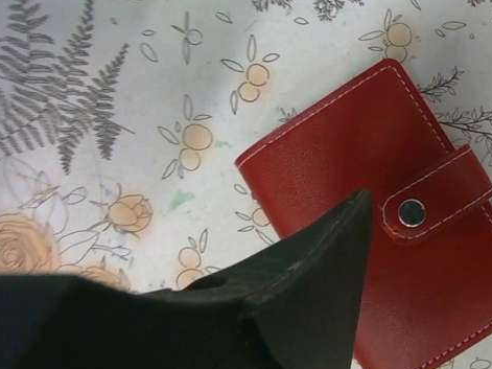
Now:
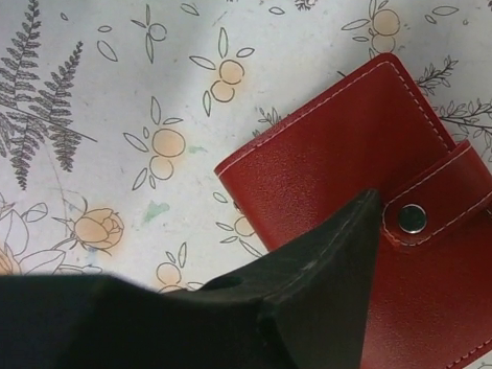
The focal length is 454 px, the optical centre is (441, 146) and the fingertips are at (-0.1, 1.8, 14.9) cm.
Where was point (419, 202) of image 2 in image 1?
[419, 197]
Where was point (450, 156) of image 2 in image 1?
[449, 157]
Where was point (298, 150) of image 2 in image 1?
[308, 145]
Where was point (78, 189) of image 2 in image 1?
[115, 176]
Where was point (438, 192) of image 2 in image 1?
[437, 190]
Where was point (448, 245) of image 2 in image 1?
[446, 239]
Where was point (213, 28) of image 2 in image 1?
[244, 35]
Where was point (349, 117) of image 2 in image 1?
[354, 117]
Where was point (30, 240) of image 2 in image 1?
[69, 221]
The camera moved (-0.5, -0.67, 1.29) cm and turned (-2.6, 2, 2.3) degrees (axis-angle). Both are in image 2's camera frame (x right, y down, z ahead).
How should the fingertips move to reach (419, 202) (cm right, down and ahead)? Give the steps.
Match in image 1: (419, 197)
Lens distortion: small
Corrected for the turn = (419, 197) rotated by (2.6, -2, -2.3) degrees = (405, 177)
Shift in y = 177 - 202 = -25 px
Pixels from centre = 177 - 146 = 31 px
Depth = (focal length · move down - pixels from centre · move ahead) / shift = (454 · (-0.67) - 31 · 1.29) / (-25) = (-304.18 - 39.99) / (-25) = -344.17 / (-25) = 13.8 cm
Right of the camera = (x - centre x) · depth / focal length = (419 - 441) · 13.8 / 454 = -0.7 cm
Down from the camera = (y - centre y) · depth / focal length = (202 - 146) · 13.8 / 454 = 1.7 cm
Offset = (right, down, depth) - fingertips = (-0.7, 1.7, 13.8) - (-0.1, 1.8, 14.9) = (-0.6, -0.1, -1.1) cm
Between the fingers? yes
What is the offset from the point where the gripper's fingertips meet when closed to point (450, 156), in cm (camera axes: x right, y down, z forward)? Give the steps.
Match in image 1: (449, 157)
Lens distortion: small
Corrected for the turn = (449, 157) rotated by (2.6, -2, -2.3) degrees = (433, 136)
Shift in y = 136 - 156 = -20 px
Pixels from centre = 136 - 146 = -10 px
Depth = (focal length · move down - pixels from centre · move ahead) / shift = (454 · (-0.67) - (-10) · 1.29) / (-20) = (-304.18 - (-12.9)) / (-20) = -291.28 / (-20) = 14.6 cm
Right of the camera = (x - centre x) · depth / focal length = (450 - 441) · 14.6 / 454 = 0.3 cm
Down from the camera = (y - centre y) · depth / focal length = (156 - 146) · 14.6 / 454 = 0.3 cm
Offset = (right, down, depth) - fingertips = (0.3, 0.3, 14.6) - (-0.1, 1.8, 14.9) = (0.4, -1.5, -0.3) cm
Between the fingers? maybe
